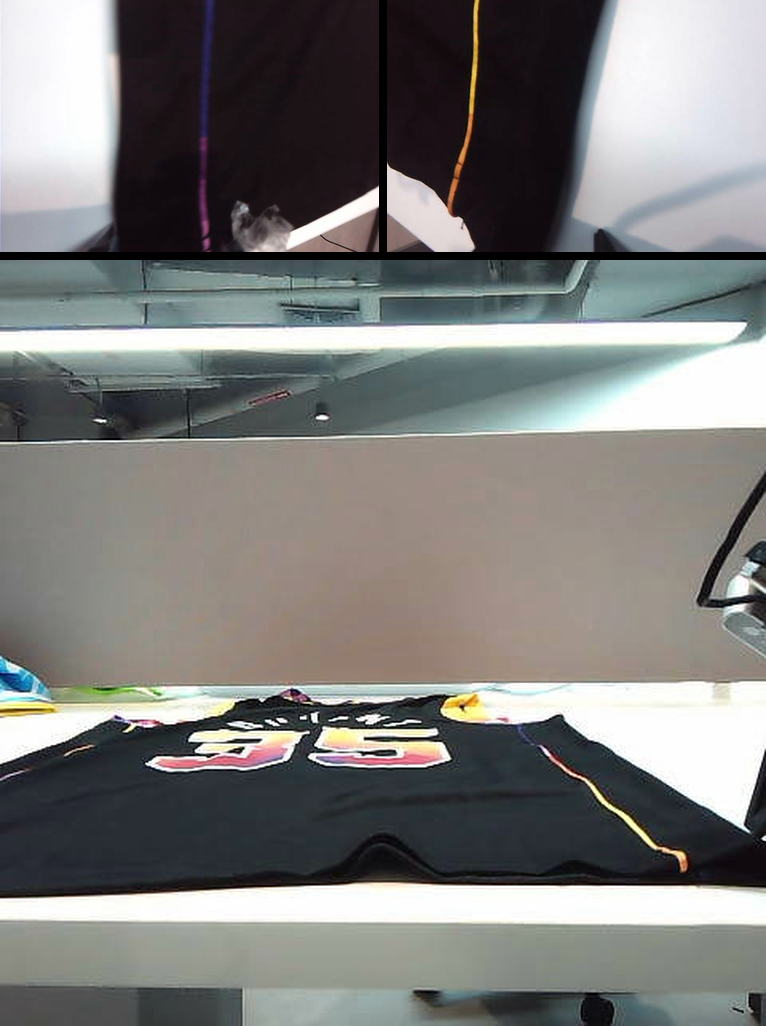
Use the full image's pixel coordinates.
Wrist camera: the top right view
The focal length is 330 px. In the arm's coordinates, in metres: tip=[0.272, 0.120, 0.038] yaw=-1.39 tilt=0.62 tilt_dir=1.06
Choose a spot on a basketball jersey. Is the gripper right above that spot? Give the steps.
Basketball jersey: pixel (410, 49)
Spot straight below the gripper: (578, 219)
Gap right in the image ≈ -0.075 m
Gap up in the image ≈ 0.054 m
Image right, in the arm's axes = (cos(yaw), sin(yaw)) = (cos(-1.39), sin(-1.39)) = (0.180, -0.984)
Image up, in the arm's axes = (-sin(yaw), cos(yaw)) = (0.984, 0.180)
Move = gap right × image right + gap up × image up = -0.075 × (0.180, -0.984) + 0.054 × (0.984, 0.180) = (0.040, 0.084) m
Target = tip + move = (0.272, 0.120) + (0.040, 0.084) = (0.312, 0.204) m
Length of the move = √(0.040² + 0.084²) = 0.093 m
Lined up (within 0.02 m)? 0.093 ≥ 0.02, so no
